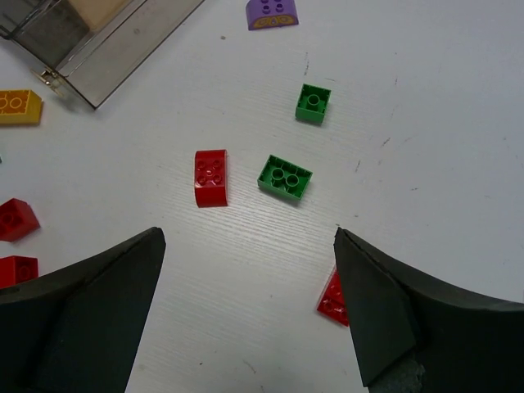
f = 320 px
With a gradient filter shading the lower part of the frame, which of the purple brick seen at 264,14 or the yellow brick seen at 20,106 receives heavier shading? The yellow brick
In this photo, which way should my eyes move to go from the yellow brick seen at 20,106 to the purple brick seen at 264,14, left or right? Right
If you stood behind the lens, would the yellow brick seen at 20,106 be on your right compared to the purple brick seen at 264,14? No
